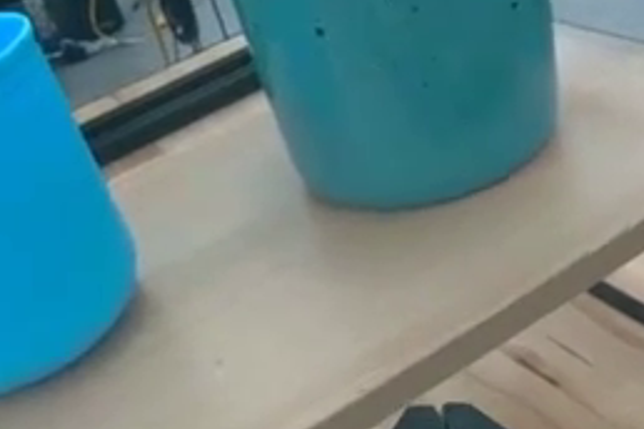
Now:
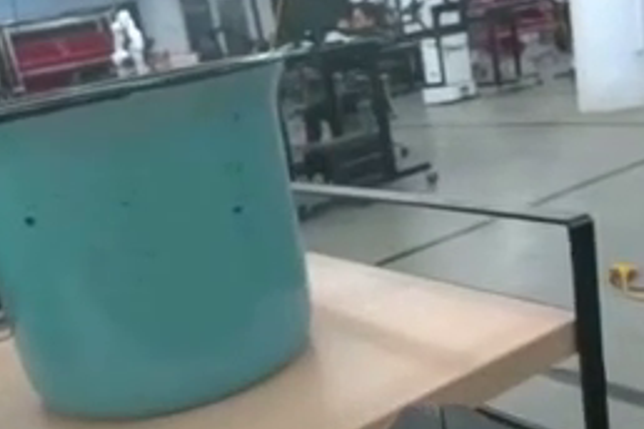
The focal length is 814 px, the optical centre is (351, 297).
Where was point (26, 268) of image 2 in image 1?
[305, 77]
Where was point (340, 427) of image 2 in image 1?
[608, 229]
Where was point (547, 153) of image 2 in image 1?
out of view
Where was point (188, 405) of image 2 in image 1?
[454, 197]
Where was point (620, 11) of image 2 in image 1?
out of view
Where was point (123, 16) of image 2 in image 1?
out of view
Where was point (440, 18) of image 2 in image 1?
out of view
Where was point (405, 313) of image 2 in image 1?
out of view
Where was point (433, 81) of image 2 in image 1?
out of view
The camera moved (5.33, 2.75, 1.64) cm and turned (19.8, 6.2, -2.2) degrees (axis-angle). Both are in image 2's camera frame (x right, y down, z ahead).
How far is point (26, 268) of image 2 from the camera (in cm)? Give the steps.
In image 1: (305, 77)
Lens distortion: small
Corrected for the turn = (305, 77) rotated by (-19.8, -6.2, 2.2) degrees = (221, 360)
Shift in x = 221 - 26 = 195 px
Pixels from centre = 221 - 351 = -130 px
Depth = (focal length * move right - pixels from centre * move ahead) / shift = (814 * 5.33 - (-130) * 1.64) / 195 = (4338.62 - (-213.2)) / 195 = 4551.82 / 195 = 23.3 cm
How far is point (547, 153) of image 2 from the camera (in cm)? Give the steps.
In image 1: out of view, so can't triangulate
Depth by eye: about 491.6 cm
